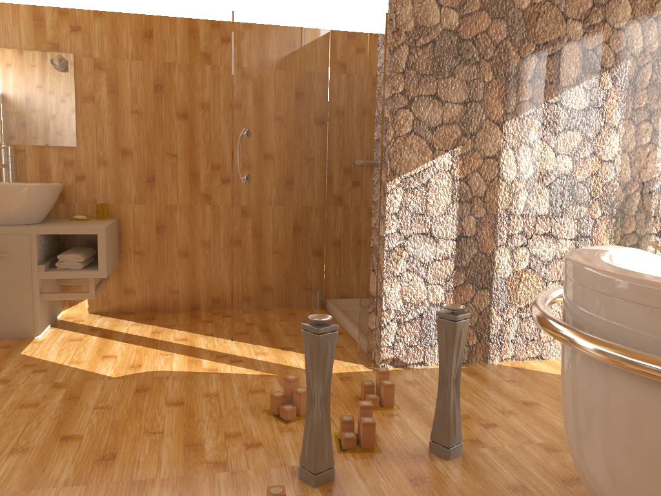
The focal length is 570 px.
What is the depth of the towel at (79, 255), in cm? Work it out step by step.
Edges: (58, 254), (95, 254)
Physical size ≈ 19.6 cm
Apparent size = 95 − 58 = 37 px
Distance = focal length × physical size / apparent size = 570 × 19.6 / 37 = 301.9 cm
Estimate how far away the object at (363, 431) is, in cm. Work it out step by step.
Edges: (360, 400), (360, 451)
Physical size ≈ 16.4 cm
Apparent size = 451 − 400 = 51 px
Distance = focal length × physical size / apparent size = 570 × 16.4 / 51 = 183.3 cm
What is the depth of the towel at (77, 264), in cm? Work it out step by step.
Edges: (55, 266), (93, 260)
Physical size ≈ 20.6 cm
Apparent size = √((93 − 55)² + (266 − 260)²) = 38 px
Distance = focal length × physical size / apparent size = 570 × 20.6 / 38 = 309.0 cm
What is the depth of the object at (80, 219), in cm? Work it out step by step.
Edges: (68, 219), (91, 219)
Physical size ≈ 12.9 cm
Apparent size = 91 − 68 = 23 px
Distance = focal length × physical size / apparent size = 570 × 12.9 / 23 = 319.7 cm
